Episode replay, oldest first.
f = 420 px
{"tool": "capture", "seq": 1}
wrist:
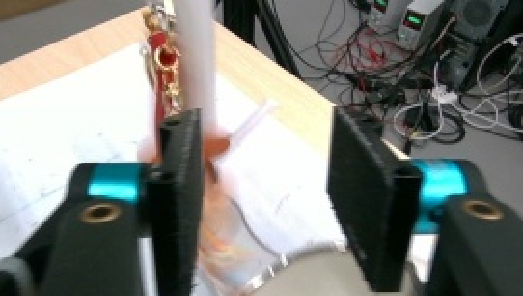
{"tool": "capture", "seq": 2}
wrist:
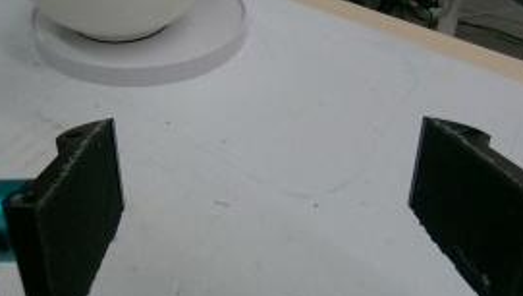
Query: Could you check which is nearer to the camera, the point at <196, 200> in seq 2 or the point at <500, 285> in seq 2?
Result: It's the point at <500, 285> in seq 2.
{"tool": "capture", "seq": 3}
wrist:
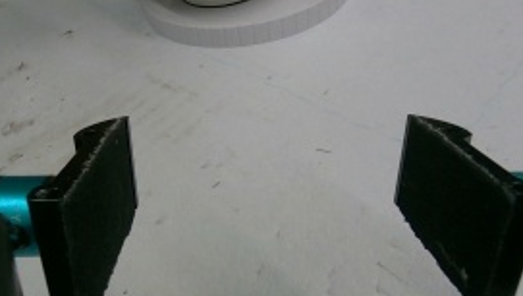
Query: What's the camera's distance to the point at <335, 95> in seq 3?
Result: 240 millimeters from the camera.
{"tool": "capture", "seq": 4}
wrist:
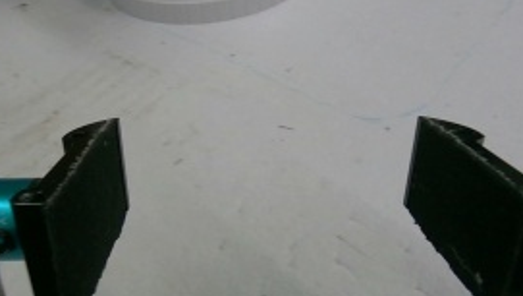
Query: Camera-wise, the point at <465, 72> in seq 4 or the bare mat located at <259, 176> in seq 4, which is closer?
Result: The bare mat located at <259, 176> in seq 4 is closer.
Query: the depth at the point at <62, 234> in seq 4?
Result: I'd say 76 millimeters.
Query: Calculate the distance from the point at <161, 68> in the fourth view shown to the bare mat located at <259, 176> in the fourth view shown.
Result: I'd say 105 millimeters.
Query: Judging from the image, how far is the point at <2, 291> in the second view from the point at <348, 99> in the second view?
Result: ~226 millimeters
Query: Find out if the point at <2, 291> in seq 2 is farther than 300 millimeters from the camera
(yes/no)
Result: no
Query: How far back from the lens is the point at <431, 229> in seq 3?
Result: 100 millimeters.
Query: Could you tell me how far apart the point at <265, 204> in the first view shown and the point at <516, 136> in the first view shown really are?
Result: My estimate is 1191 millimeters.
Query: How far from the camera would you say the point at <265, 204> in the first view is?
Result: 321 millimeters or so.
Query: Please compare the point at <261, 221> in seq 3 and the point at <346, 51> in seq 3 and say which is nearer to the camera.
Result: The closer one is the point at <261, 221> in seq 3.
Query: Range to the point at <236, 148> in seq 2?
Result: 244 millimeters, roughly.
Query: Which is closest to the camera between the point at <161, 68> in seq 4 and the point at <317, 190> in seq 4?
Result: The point at <317, 190> in seq 4 is closest.
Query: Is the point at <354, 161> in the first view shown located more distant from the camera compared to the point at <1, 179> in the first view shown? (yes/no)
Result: no
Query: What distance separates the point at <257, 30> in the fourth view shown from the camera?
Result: Roughly 273 millimeters from the viewpoint.
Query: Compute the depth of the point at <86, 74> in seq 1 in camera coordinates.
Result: Its depth is about 426 millimeters.
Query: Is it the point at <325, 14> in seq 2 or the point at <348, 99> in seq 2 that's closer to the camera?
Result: That would be the point at <348, 99> in seq 2.
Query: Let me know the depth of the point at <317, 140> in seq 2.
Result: 255 millimeters, roughly.
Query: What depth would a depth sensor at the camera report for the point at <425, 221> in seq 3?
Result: About 103 millimeters from the camera.
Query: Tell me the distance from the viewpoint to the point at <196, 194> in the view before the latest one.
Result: Roughly 200 millimeters.
